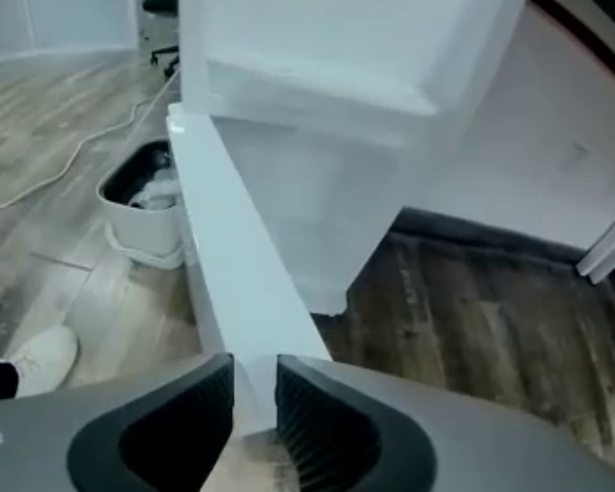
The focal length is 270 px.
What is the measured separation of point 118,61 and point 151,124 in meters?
1.206

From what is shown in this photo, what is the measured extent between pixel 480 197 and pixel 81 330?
96.4cm

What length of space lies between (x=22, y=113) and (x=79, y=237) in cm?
106.0

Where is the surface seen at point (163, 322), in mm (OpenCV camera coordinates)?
(-258, 148, 446)

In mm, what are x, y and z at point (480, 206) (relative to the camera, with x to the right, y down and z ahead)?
(480, -98, 703)

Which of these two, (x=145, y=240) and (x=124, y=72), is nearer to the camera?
(x=145, y=240)

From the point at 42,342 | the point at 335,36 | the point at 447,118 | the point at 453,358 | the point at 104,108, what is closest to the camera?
the point at 335,36

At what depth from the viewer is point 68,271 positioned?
0.442 metres

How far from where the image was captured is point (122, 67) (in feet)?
4.274

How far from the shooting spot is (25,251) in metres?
0.427

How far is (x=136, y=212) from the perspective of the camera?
39.0cm

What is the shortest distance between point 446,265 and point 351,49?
661 mm

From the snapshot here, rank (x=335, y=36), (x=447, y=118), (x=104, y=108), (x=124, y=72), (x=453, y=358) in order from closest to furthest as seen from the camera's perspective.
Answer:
(x=335, y=36)
(x=447, y=118)
(x=453, y=358)
(x=104, y=108)
(x=124, y=72)

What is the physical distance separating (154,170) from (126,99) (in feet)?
2.891

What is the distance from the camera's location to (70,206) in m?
0.543

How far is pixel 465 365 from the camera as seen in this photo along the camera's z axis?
551 millimetres

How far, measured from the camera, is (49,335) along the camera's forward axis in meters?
0.343

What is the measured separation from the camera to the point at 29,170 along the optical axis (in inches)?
22.50

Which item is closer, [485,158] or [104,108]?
[485,158]

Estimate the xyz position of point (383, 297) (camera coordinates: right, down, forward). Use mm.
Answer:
(174, 118, 619)

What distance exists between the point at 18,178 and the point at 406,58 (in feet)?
3.485

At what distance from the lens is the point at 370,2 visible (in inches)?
7.34

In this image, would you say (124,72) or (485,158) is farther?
(124,72)
